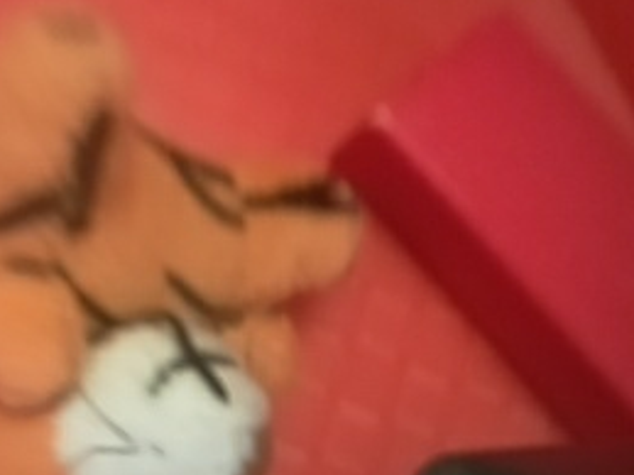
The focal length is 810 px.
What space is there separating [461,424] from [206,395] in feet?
0.194

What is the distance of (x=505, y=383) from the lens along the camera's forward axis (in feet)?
0.411

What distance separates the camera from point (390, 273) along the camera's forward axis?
0.123 metres

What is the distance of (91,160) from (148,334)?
0.056 ft

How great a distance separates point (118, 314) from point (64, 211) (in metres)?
0.011

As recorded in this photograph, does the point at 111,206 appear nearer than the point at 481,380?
Yes

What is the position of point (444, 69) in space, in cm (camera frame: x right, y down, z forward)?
(1.7, -2.3, 11.7)

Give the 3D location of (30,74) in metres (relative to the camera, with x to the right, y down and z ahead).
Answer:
(-0.023, -0.014, 0.064)

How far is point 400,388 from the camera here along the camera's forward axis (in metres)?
0.119

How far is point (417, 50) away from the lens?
13.8 centimetres

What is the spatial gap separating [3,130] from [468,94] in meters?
0.070

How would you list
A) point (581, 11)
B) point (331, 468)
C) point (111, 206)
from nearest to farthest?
point (111, 206) < point (331, 468) < point (581, 11)

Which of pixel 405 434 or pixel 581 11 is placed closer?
pixel 405 434

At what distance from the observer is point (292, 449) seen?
11.1 cm

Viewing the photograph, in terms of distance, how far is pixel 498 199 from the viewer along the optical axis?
0.114m

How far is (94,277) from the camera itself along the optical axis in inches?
2.86

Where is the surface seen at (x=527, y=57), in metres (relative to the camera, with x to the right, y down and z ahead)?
(0.029, -0.025, 0.123)

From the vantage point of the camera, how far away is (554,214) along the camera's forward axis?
0.382 ft

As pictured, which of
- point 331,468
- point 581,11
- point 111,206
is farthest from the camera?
point 581,11

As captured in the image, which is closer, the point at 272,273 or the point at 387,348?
the point at 272,273

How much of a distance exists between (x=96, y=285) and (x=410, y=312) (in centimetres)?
6.0

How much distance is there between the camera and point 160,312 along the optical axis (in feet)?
0.255
